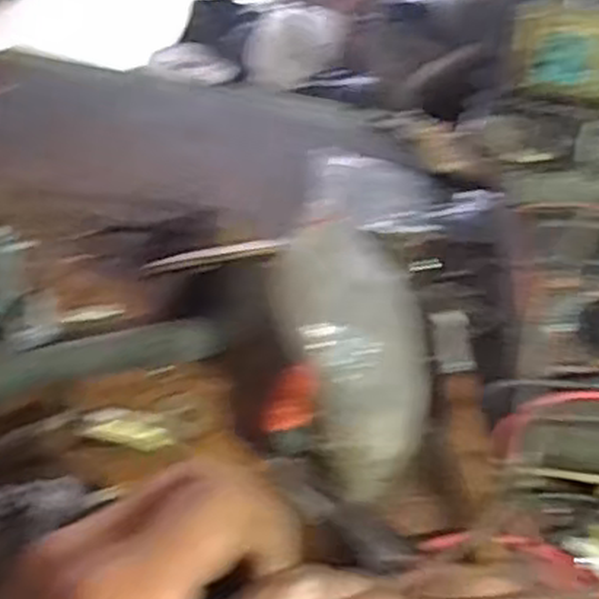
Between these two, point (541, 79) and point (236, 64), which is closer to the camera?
point (541, 79)

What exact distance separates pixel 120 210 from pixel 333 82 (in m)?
1.500

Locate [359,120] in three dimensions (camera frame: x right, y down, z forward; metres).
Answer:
(0.049, -0.148, 0.664)

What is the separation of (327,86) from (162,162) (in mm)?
1427

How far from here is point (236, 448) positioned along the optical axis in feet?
1.379

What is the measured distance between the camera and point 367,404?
392 mm

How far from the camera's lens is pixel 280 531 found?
267 millimetres

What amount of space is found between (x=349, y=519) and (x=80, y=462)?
5.12 inches

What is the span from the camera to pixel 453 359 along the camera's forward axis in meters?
0.440

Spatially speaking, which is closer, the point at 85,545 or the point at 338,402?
the point at 85,545

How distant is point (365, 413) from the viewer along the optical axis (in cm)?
39.2

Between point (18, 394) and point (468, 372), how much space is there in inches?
9.02

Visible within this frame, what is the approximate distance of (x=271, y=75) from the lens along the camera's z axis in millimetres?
2008

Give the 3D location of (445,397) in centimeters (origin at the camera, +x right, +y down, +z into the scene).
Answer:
(7.5, 5.0, 42.7)

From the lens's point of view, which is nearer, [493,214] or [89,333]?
[89,333]

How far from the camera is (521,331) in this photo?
0.438 meters

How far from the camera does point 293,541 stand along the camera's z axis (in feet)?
0.898

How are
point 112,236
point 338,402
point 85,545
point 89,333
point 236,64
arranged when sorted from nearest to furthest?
1. point 85,545
2. point 338,402
3. point 89,333
4. point 112,236
5. point 236,64

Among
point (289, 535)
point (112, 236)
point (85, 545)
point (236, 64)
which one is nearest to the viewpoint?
point (85, 545)

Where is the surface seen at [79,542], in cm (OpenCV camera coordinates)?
(-6.4, 7.0, 24.3)

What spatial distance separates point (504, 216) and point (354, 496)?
0.227 m

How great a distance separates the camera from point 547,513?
0.406 m

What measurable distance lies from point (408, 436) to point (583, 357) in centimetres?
10.2
